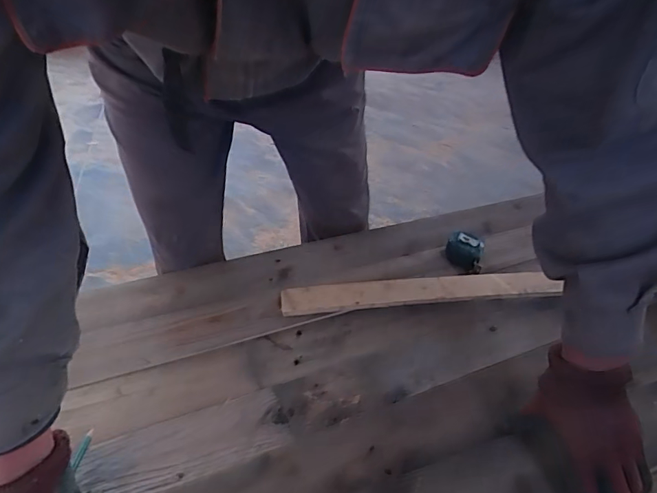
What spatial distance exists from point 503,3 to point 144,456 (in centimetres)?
55.1

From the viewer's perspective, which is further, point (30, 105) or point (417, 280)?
point (417, 280)

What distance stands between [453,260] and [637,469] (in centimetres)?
39.5

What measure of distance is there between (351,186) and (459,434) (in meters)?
0.470

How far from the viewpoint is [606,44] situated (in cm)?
30.6

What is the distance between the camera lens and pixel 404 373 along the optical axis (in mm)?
605

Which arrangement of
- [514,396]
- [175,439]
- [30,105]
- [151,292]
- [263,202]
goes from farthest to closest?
[263,202] → [151,292] → [514,396] → [175,439] → [30,105]

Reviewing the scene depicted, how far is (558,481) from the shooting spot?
1.550 ft

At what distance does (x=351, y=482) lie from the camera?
49.2 centimetres

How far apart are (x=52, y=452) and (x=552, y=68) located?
1.722 ft

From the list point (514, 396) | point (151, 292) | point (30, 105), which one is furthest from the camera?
point (151, 292)

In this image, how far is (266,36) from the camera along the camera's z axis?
0.381 m

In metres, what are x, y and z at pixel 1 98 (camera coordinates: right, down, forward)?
(-0.201, -0.091, 0.275)

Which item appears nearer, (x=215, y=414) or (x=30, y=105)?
(x=30, y=105)

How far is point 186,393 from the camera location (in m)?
0.550

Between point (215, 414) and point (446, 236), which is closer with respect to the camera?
point (215, 414)

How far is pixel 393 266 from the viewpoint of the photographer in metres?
0.770

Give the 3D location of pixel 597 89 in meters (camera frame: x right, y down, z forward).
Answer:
(0.196, -0.114, 0.326)

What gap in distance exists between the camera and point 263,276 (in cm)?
72.4

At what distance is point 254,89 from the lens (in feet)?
1.996

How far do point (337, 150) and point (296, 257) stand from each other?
200 millimetres

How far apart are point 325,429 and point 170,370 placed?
0.700 feet

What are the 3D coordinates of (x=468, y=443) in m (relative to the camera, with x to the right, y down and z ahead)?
(0.164, 0.230, 0.525)
